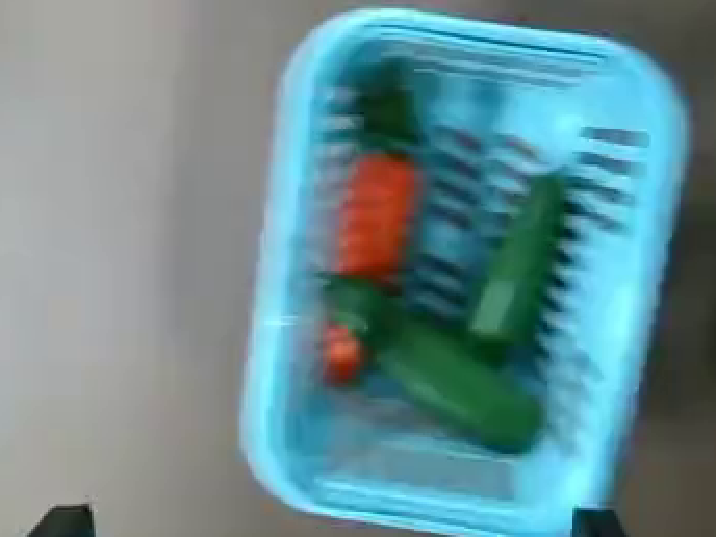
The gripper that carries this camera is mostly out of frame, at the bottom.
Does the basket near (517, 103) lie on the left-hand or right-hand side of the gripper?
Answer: Right, as far as I can tell.
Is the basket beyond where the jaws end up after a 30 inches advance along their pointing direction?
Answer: No
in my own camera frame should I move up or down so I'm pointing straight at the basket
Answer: Head up to aim at the basket.
